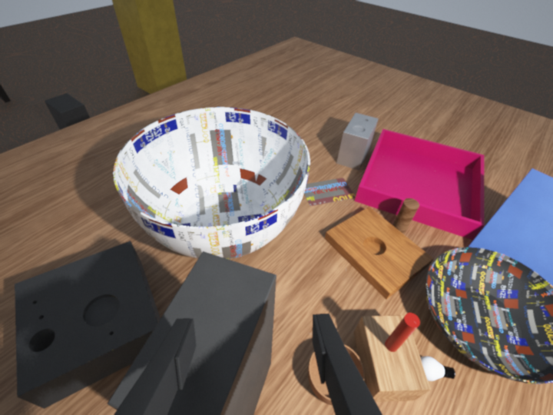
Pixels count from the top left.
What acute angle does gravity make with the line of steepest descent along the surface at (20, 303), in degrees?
90°
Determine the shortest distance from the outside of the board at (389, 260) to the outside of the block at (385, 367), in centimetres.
4.2 cm
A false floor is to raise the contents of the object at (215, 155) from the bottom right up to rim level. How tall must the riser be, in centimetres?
12.9 cm
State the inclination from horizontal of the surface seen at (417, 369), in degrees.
0°
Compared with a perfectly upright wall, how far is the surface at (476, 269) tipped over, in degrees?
49°
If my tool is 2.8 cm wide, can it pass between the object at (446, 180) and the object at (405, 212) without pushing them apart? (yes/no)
No
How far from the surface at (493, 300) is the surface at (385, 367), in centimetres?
21.0 cm
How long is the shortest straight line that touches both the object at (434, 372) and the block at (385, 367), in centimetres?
0.8 cm
